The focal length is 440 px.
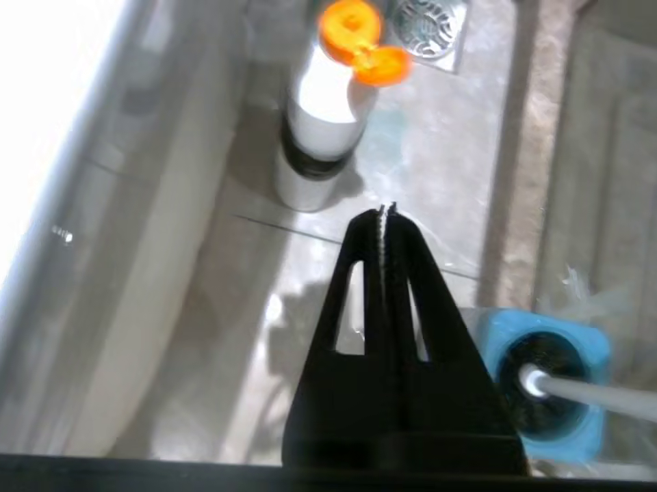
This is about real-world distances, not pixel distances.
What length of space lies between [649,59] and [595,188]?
7.38 inches

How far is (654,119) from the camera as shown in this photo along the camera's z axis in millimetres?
543

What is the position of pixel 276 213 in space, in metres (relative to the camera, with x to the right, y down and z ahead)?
(-0.057, -0.037, 0.492)

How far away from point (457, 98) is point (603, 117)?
18.0 cm

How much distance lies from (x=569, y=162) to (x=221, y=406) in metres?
0.467

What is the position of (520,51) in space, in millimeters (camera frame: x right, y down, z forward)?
(233, -236, 521)

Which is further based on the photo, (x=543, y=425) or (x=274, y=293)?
(x=274, y=293)

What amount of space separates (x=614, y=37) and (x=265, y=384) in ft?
1.887

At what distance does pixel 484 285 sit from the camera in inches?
19.60

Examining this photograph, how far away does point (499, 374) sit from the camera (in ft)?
1.116

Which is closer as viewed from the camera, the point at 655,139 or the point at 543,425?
the point at 543,425

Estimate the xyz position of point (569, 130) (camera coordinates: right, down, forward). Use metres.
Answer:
(0.275, -0.132, 0.490)

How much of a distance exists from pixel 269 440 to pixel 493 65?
520 mm

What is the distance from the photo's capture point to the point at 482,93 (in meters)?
0.544

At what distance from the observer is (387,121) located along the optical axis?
1.726 feet

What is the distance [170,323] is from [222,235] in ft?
0.351

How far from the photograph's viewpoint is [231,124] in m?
0.503

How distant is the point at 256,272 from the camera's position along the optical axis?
480 mm

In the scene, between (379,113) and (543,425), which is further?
(379,113)

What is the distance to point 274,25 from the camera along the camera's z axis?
540 mm

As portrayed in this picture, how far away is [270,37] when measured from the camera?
535mm
